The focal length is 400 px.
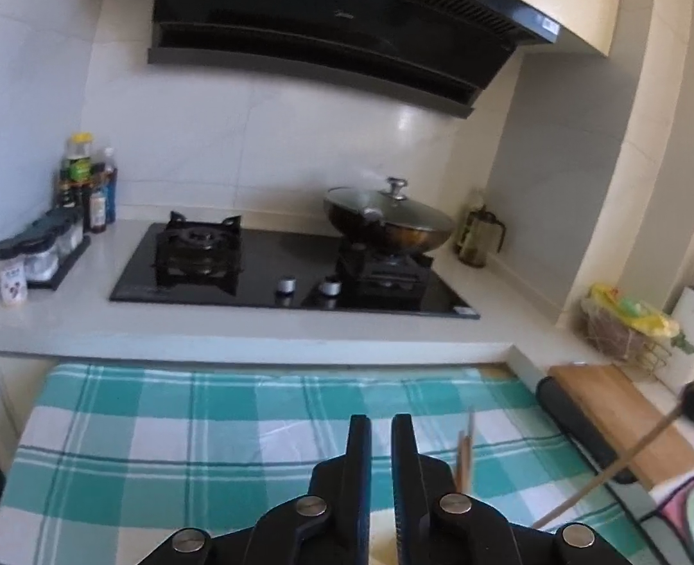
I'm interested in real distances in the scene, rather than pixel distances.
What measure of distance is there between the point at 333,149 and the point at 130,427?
0.89 m

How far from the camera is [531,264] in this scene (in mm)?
1032

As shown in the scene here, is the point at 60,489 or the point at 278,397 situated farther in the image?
the point at 278,397

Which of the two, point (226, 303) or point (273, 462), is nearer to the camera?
point (273, 462)

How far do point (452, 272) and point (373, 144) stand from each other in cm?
43.8

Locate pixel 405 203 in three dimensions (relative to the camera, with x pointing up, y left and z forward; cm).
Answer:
(18.3, -13.2, 89.4)

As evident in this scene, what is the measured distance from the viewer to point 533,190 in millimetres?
1041

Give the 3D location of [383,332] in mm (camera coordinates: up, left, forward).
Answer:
(-90, -65, 706)

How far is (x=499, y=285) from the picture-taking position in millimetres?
1097

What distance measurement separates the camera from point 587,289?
2.956 ft

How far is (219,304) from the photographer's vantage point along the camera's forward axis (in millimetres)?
670

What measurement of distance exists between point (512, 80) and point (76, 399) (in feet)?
4.63

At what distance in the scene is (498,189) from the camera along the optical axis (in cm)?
119.6

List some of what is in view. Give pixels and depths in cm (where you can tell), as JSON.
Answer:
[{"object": "teal checked cloth", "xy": [153, 453], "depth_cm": 42.4}, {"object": "lidded wok", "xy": [388, 218], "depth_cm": 78.9}, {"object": "gas hob", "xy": [289, 274]}]

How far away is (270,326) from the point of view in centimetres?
64.6

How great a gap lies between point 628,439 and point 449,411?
1.042ft

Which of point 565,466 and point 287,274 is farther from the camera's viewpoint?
point 287,274

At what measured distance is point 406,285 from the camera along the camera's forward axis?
90.3cm
